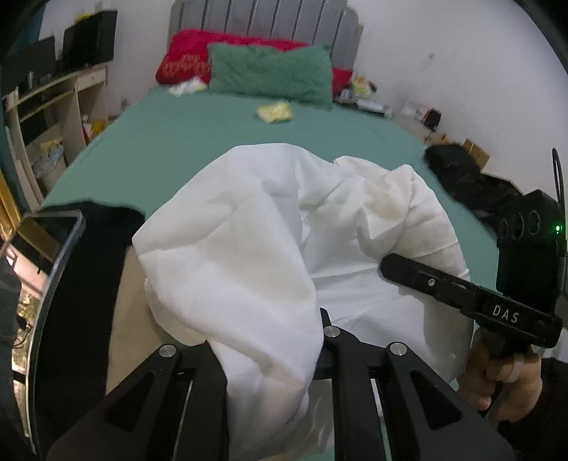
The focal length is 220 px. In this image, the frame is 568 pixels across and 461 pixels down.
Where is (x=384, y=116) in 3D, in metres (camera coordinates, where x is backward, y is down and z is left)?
(-1.149, -0.741, -0.660)

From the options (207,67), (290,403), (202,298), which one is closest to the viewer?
(290,403)

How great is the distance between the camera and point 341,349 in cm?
6.8

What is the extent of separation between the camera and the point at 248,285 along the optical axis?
0.292 ft

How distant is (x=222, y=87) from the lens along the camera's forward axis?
0.866 meters

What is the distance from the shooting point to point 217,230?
0.336ft

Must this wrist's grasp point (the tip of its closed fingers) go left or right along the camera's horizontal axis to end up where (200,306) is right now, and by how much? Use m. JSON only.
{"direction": "left", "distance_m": 0.032}

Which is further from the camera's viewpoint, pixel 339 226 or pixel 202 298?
pixel 339 226

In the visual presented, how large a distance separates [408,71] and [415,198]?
2.378 metres

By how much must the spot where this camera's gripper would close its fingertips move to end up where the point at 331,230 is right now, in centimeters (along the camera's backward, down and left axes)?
(-1.2, -3.6, -3.3)

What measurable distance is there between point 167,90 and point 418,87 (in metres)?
2.343

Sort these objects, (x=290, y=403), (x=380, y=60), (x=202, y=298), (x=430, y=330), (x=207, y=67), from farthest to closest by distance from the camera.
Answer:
(x=380, y=60) > (x=207, y=67) > (x=430, y=330) > (x=202, y=298) > (x=290, y=403)

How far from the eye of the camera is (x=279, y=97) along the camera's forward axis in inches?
34.84

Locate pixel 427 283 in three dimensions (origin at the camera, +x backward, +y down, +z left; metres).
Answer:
(-0.127, 0.036, -0.103)

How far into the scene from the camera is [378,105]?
108.9 centimetres

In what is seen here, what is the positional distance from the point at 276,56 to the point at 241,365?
1189 millimetres

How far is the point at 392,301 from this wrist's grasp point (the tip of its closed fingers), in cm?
8.0

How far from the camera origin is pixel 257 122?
0.617m

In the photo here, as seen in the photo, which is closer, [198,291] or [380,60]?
[198,291]

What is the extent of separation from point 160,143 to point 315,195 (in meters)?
0.477

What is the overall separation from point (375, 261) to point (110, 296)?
8.38 inches

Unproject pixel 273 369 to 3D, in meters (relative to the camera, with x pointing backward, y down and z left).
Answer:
(-0.064, 0.047, 0.003)

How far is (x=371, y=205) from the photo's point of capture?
5.92 inches

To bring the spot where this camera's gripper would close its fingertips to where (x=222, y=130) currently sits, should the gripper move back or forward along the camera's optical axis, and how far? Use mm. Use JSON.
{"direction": "forward", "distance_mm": 404}

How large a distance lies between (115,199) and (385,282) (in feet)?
1.318

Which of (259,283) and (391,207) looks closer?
(259,283)

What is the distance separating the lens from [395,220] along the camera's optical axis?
140 millimetres
